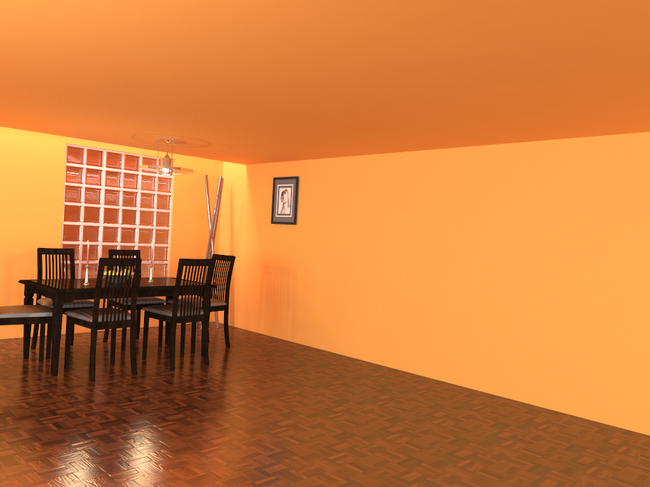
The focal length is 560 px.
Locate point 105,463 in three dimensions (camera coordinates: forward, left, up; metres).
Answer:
(2.40, 0.94, -0.94)

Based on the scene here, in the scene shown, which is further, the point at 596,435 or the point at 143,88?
the point at 596,435

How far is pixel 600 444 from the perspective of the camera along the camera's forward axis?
9.74 ft

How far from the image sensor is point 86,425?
9.33 ft

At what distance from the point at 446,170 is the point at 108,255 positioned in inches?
129

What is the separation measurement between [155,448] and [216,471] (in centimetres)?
39

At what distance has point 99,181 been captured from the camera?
17.3 feet

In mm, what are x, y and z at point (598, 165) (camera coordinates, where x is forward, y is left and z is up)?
(3395, -1652, 469)

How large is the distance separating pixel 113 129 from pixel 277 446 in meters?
2.67

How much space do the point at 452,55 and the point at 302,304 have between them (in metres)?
3.46

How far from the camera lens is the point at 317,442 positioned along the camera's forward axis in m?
2.77

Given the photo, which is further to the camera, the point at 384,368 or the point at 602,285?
the point at 384,368

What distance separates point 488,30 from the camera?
181 cm

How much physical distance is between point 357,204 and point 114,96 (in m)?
2.28

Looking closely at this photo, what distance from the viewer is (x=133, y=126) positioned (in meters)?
3.96

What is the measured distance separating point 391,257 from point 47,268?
274cm

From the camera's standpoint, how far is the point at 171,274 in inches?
229

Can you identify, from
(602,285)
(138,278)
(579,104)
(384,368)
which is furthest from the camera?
(384,368)

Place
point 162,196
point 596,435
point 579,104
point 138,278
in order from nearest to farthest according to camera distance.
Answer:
point 579,104, point 596,435, point 138,278, point 162,196

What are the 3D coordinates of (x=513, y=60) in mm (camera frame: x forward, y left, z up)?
(2095, -703, 681)

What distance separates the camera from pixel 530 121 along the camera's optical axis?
10.2 feet

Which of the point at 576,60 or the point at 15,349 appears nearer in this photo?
the point at 576,60

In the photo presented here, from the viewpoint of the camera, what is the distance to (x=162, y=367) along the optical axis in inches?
161
